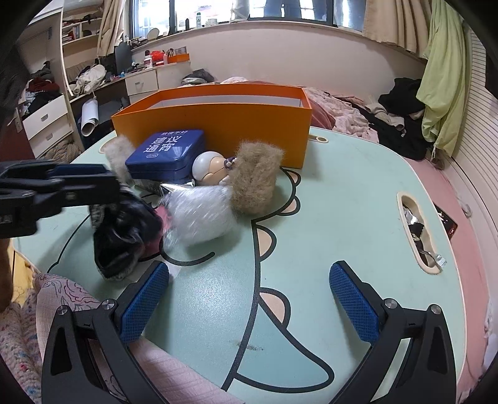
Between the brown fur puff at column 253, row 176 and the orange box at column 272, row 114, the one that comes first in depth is the brown fur puff.
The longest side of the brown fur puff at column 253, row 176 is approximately 5.5 centimeters.
